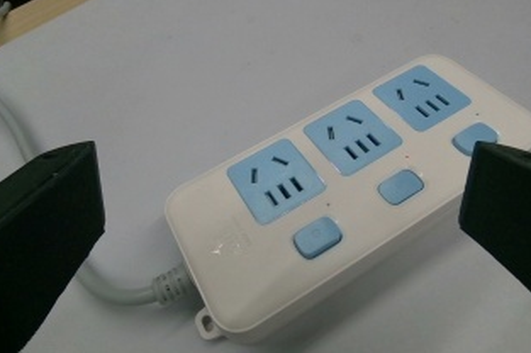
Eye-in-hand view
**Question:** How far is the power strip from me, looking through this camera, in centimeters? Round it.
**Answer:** 16 cm

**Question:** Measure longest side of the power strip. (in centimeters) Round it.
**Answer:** 16 cm

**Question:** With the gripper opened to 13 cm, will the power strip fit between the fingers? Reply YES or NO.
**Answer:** YES

